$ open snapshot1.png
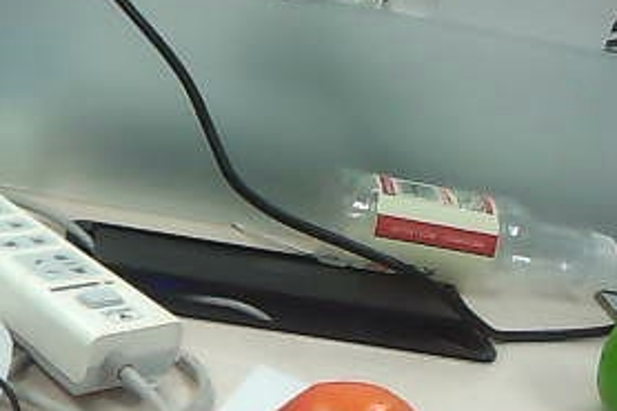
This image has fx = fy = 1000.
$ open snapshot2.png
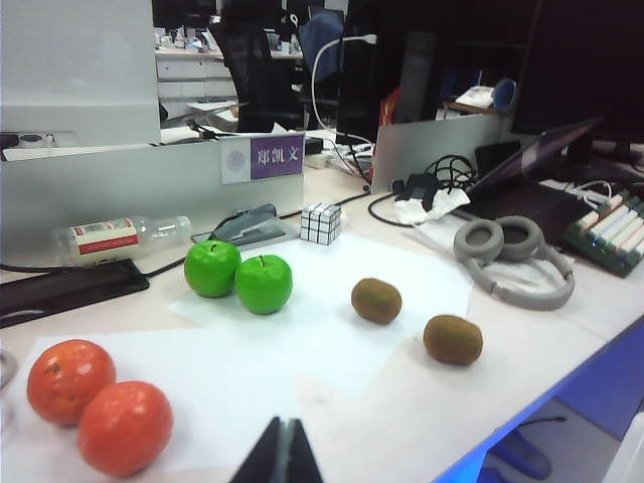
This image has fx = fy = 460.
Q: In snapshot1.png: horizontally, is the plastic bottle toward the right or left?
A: Right
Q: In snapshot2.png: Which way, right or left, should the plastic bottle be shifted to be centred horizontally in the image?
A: Right
